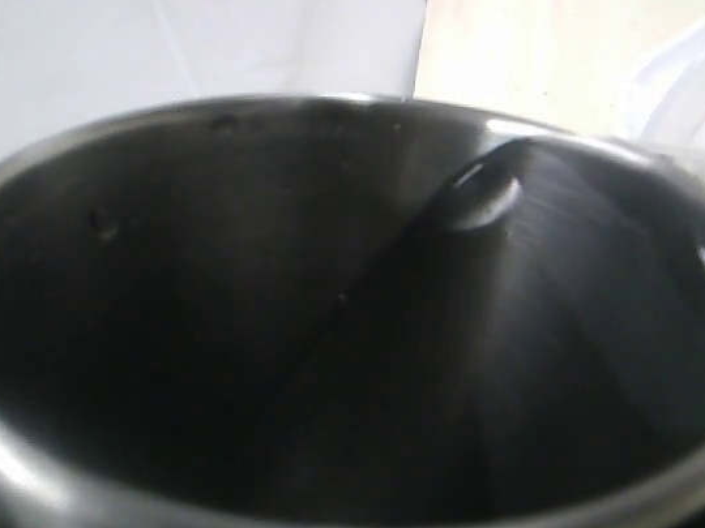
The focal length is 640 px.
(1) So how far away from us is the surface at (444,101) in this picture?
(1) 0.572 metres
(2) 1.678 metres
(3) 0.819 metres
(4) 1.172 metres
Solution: 1
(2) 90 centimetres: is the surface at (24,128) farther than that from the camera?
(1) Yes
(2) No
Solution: 2
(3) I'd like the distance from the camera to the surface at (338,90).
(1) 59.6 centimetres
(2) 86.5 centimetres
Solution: 1
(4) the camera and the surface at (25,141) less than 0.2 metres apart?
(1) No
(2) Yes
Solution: 1
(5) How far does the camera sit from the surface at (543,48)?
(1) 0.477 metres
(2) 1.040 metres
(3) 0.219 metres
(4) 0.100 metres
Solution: 1
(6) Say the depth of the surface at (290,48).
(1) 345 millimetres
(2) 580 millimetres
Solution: 2
